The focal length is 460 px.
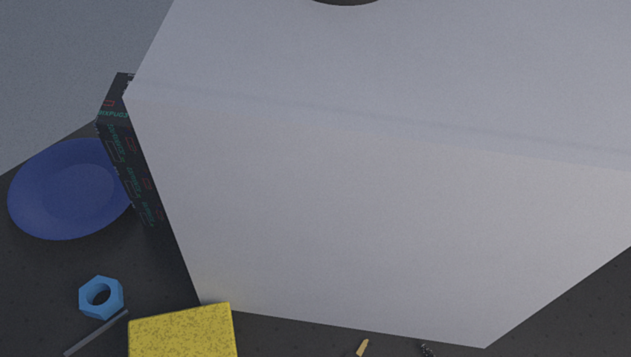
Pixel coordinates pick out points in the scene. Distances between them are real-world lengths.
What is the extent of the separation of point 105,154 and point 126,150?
0.621 ft

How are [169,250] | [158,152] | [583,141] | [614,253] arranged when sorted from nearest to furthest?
[583,141] → [158,152] → [614,253] → [169,250]

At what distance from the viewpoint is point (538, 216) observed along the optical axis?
0.28 metres

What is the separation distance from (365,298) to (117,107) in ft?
0.94

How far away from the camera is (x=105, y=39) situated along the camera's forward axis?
1.69m

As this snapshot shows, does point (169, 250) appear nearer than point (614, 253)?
No

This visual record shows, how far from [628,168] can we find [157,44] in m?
0.27

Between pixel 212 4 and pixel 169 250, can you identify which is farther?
pixel 169 250

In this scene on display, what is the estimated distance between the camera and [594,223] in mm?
278

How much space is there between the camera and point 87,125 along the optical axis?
0.63 metres

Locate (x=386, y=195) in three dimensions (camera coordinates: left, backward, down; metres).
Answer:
(-0.044, -0.283, 0.011)

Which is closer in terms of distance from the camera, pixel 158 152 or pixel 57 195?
pixel 158 152

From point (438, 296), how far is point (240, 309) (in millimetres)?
215

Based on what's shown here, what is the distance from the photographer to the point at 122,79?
1.419 feet

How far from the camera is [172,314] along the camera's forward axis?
0.46 m

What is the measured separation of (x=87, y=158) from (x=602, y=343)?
25.82 inches

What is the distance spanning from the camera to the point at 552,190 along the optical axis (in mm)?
257

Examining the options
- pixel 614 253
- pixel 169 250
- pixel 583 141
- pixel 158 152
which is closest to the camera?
pixel 583 141

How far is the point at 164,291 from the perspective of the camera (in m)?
0.51

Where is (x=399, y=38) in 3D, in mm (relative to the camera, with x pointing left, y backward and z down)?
(-52, -285, -88)

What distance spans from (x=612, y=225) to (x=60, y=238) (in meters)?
0.53

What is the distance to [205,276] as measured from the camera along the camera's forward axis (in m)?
0.43

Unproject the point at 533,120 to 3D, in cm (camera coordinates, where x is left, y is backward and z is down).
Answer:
(-12.0, -25.3, -3.2)
